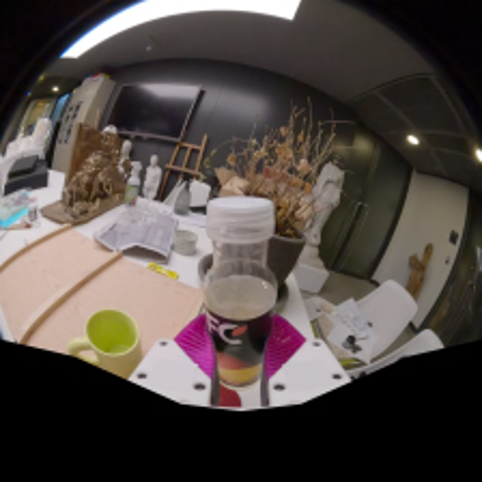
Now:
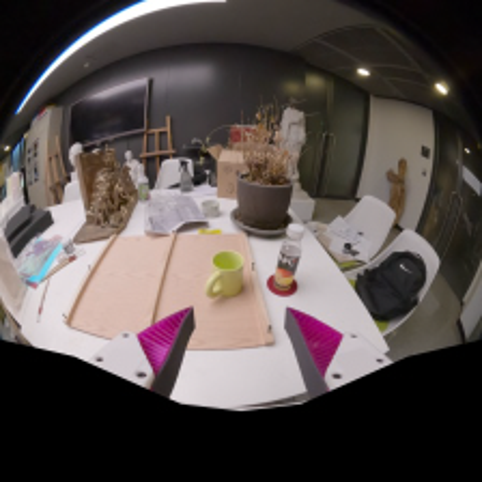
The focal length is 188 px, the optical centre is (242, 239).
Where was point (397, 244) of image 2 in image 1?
[410, 346]
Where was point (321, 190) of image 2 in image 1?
[338, 263]
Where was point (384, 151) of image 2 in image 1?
[412, 234]
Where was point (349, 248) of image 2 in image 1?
[352, 342]
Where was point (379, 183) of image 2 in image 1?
[400, 268]
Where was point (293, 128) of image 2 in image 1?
[329, 186]
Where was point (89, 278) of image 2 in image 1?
[21, 252]
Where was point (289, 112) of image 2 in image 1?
[329, 168]
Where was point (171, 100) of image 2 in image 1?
[214, 119]
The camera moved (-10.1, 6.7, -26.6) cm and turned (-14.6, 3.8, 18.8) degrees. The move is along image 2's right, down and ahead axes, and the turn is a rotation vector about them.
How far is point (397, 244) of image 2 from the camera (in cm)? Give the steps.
In image 1: (410, 346)
Lens distortion: too large to triangulate
Depth by eye: about 84.9 cm
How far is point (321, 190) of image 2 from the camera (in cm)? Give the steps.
In image 1: (338, 263)
Lens distortion: too large to triangulate
Depth by eye: about 338.8 cm
